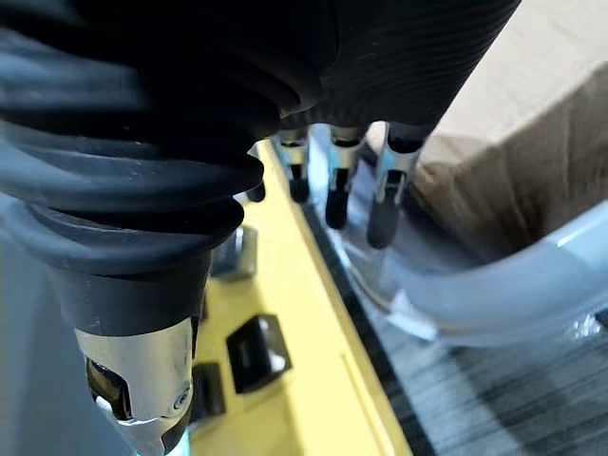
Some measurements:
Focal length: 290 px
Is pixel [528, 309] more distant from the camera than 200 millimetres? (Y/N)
N
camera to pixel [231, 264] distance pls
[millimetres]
Approximately 588 millimetres
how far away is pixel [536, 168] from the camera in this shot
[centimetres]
Approximately 13.3 centimetres
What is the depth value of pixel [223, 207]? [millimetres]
Approximately 63 millimetres
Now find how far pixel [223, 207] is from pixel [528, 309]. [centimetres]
Approximately 11.7 centimetres
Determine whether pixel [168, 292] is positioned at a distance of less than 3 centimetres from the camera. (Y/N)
N
